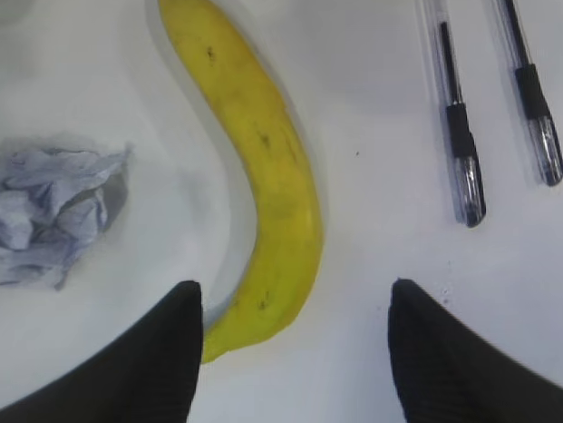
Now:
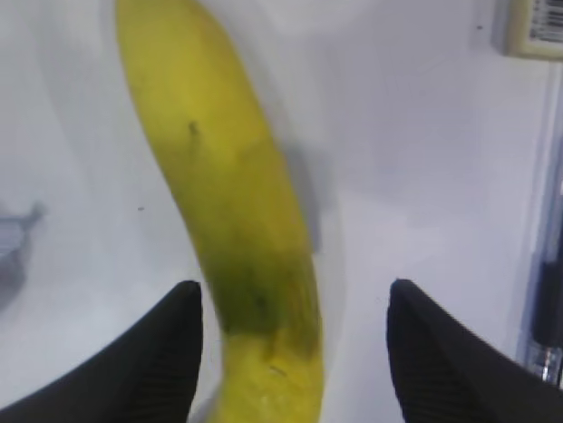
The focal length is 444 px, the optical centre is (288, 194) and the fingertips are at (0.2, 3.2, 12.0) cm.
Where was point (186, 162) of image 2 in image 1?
[209, 71]
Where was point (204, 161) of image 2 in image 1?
[219, 68]
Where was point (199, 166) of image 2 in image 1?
[217, 72]
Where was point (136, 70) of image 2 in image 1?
[174, 32]
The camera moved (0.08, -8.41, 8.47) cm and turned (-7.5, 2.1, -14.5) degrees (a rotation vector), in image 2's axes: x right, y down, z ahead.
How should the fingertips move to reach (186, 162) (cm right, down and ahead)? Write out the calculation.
Match in image 1: (209, 71)
Lens distortion: small
Without the rotation = (209, 71) rotated by (7.5, -2.1, 14.5) degrees = (231, -14)
Parallax in y = -14 - 162 = -176 px
Pixels from centre = -14 - 194 = -208 px
Depth = (focal length * move down - pixels from centre * move ahead) / parallax = (444 * (-8.41) - (-208) * 8.47) / (-176) = (-3734.04 - (-1761.76)) / (-176) = -1972.28 / (-176) = 11.2 cm
Right of the camera = (x - centre x) * depth / focal length = (186 - 288) * 11.2 / 444 = -2.6 cm
Down from the camera = (y - centre y) * depth / focal length = (162 - 194) * 11.2 / 444 = -0.8 cm
From the fingertips = (right, down, depth) - fingertips = (-2.6, -0.8, 11.2) - (0.2, 3.2, 12.0) = (-2.8, -4.0, -0.8) cm
If I closed now, would that point be between the fingertips? no
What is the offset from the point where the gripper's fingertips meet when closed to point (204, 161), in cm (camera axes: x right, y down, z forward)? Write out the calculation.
Match in image 1: (219, 68)
Lens distortion: small
Without the rotation = (219, 68) rotated by (7.5, -2.1, 14.5) degrees = (242, -14)
Parallax in y = -14 - 161 = -175 px
Pixels from centre = -14 - 194 = -208 px
Depth = (focal length * move down - pixels from centre * move ahead) / parallax = (444 * (-8.41) - (-208) * 8.47) / (-175) = (-3734.04 - (-1761.76)) / (-175) = -1972.28 / (-175) = 11.3 cm
Right of the camera = (x - centre x) * depth / focal length = (204 - 288) * 11.3 / 444 = -2.1 cm
Down from the camera = (y - centre y) * depth / focal length = (161 - 194) * 11.3 / 444 = -0.8 cm
From the fingertips = (right, down, depth) - fingertips = (-2.1, -0.8, 11.3) - (0.2, 3.2, 12.0) = (-2.3, -4.0, -0.7) cm
If I closed now, would that point be between the fingertips? no
